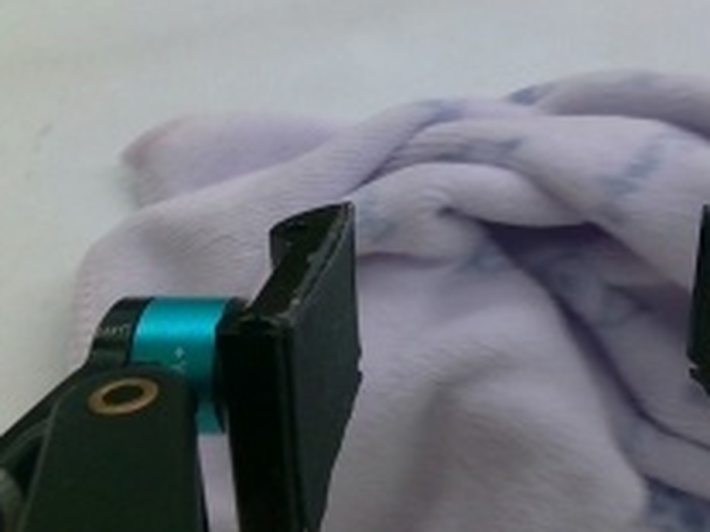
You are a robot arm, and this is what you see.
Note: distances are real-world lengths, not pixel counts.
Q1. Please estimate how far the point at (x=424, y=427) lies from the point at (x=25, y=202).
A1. 0.131 metres

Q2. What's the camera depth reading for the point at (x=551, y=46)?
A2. 0.270 metres

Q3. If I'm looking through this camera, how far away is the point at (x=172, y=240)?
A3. 0.154 metres

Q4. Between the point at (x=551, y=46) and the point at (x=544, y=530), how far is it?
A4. 0.212 metres

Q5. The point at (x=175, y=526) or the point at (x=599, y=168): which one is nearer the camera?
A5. The point at (x=175, y=526)

